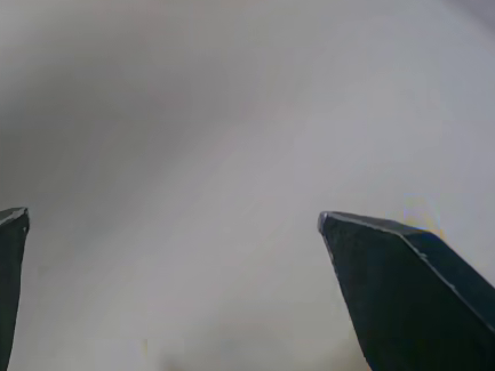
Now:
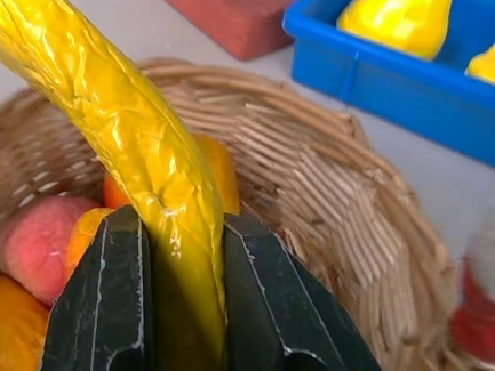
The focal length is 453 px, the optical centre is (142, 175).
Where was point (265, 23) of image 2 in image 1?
out of view
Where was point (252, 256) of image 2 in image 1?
on the gripper
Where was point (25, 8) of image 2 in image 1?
out of view
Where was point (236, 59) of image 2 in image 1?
out of view
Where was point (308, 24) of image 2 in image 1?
out of view
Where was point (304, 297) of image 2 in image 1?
on the gripper
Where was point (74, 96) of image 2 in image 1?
out of view
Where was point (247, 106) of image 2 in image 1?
out of view
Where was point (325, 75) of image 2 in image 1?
out of view
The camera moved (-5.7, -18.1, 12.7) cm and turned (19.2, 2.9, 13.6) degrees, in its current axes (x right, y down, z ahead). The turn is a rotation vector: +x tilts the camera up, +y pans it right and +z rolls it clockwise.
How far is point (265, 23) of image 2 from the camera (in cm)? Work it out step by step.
Match in image 1: out of view, so can't triangulate
Estimated depth ≈ 37.1 cm
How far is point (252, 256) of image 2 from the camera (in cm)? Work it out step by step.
Match in image 1: it moves with the camera, so can't triangulate
Estimated depth ≈ 7.4 cm
